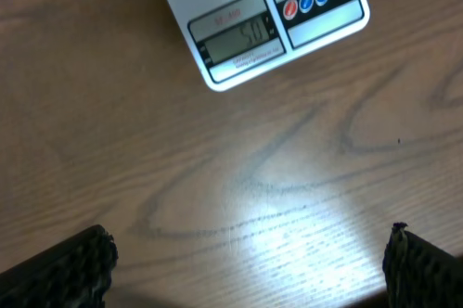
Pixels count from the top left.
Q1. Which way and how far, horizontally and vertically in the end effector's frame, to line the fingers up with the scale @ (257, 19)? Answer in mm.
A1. 4 millimeters right and 53 millimeters up

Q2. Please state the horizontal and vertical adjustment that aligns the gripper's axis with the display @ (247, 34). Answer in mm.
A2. 4 millimeters left and 42 millimeters up

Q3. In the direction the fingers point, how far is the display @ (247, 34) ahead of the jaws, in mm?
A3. 194 millimeters

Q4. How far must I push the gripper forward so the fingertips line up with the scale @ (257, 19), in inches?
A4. 7.7 inches

